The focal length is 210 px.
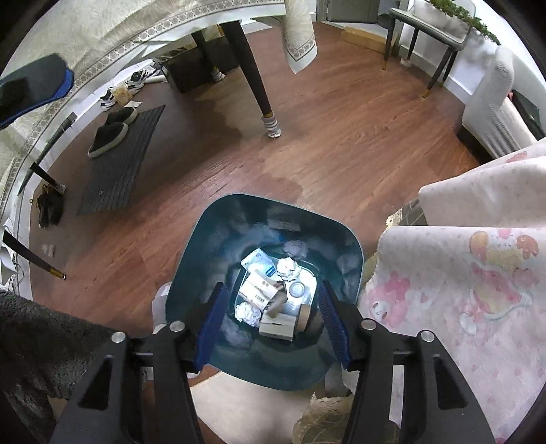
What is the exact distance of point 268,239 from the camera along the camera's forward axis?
47.1cm

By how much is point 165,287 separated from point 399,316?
583mm

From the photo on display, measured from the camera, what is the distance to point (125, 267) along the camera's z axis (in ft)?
1.854

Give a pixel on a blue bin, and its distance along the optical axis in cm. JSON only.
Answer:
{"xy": [218, 232], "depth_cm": 34.1}

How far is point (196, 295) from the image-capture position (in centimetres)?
31.2

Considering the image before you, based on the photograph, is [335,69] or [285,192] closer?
[285,192]

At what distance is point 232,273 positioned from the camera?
0.485 meters

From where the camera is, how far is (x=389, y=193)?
574 millimetres

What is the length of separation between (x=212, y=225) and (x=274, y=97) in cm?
69.9

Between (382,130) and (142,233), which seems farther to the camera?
(382,130)

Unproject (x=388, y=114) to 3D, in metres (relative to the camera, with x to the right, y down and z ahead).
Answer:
(0.491, -0.488, 0.687)

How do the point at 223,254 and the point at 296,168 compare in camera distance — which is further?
the point at 296,168

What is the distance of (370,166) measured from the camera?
0.609 m

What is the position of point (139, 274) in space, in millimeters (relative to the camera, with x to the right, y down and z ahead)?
(-419, 137, 556)

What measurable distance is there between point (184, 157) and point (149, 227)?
0.908 ft

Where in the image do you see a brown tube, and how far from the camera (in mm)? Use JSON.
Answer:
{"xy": [303, 316], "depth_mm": 455}

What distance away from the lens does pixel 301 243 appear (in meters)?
0.416

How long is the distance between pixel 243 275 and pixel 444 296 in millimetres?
458

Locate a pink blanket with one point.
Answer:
[477,273]

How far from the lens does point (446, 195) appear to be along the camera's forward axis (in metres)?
0.140
